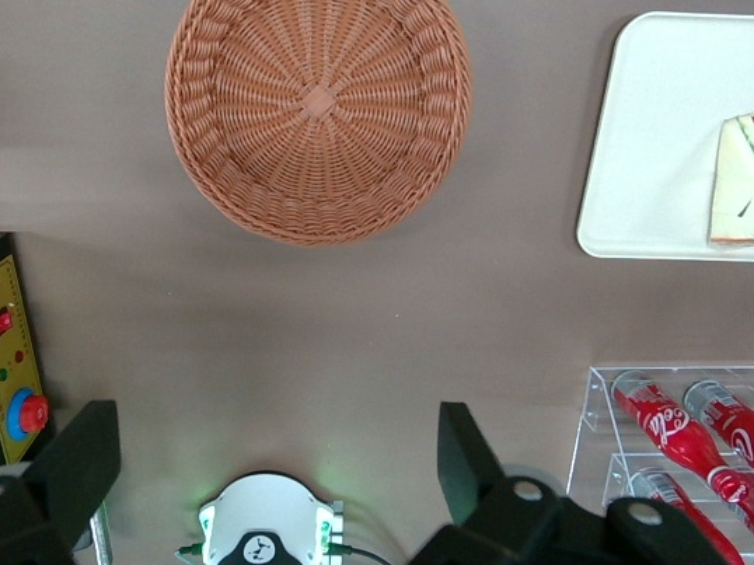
### The reddish-brown woven basket seen at x=317, y=94 within 820 mm of the fingers' ends?
yes

